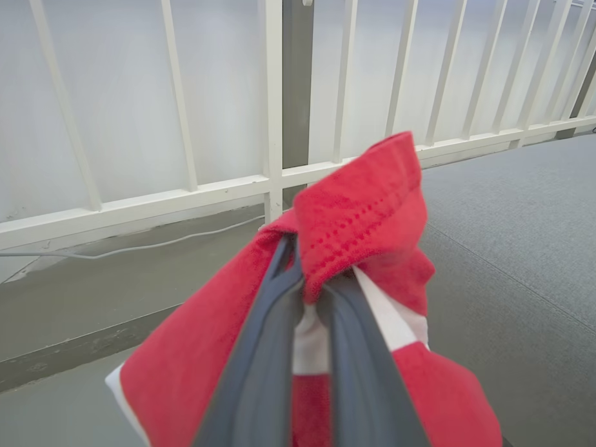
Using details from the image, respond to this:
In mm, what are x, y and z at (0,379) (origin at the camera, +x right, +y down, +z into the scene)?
(-544, 287, 550)

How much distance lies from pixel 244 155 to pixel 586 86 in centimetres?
183.5

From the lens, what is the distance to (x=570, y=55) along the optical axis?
4.199 ft

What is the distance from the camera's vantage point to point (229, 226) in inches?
36.88

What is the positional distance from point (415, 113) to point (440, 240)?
28.21 inches

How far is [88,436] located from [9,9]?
0.828 m

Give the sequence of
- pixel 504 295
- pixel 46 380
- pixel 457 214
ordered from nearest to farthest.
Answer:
pixel 504 295 < pixel 457 214 < pixel 46 380

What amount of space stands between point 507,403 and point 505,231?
0.787 ft

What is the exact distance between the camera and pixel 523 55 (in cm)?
109.8

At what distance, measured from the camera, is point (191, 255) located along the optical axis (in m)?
0.821

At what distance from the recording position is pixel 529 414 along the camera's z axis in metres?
0.400

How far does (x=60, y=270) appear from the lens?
0.748 m

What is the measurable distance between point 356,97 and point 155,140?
659mm

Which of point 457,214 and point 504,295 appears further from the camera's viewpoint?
point 457,214

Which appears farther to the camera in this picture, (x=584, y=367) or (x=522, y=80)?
(x=522, y=80)

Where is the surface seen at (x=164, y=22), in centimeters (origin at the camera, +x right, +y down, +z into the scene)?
(-23.4, -35.3, 52.9)

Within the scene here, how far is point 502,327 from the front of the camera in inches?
16.29

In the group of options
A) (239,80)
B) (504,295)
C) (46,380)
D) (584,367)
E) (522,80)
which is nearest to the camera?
(584,367)

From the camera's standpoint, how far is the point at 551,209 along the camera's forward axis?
0.498m

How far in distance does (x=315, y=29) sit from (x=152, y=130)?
53.8 cm

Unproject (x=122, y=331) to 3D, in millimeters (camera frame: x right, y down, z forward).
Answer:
(-357, 220, 634)

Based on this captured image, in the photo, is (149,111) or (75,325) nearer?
(75,325)

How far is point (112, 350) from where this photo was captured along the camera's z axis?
0.641 meters
